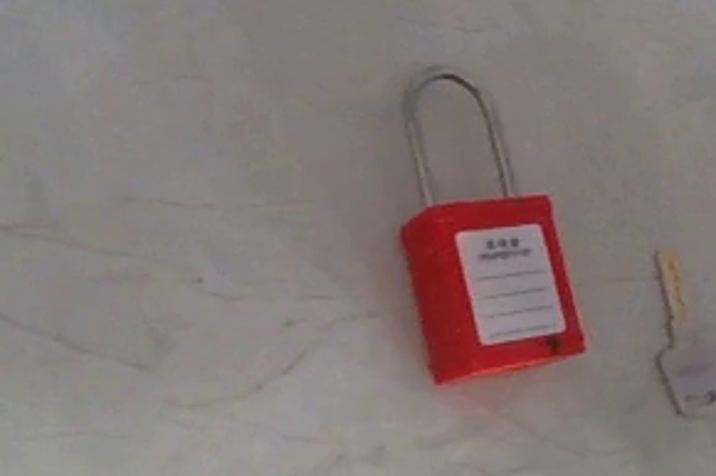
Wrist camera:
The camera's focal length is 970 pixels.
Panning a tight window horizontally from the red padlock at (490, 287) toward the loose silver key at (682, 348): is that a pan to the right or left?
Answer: Right.
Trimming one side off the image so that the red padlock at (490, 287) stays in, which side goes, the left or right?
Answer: Left.
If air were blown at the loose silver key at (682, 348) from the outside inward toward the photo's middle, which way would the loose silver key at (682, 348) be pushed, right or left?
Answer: Left.
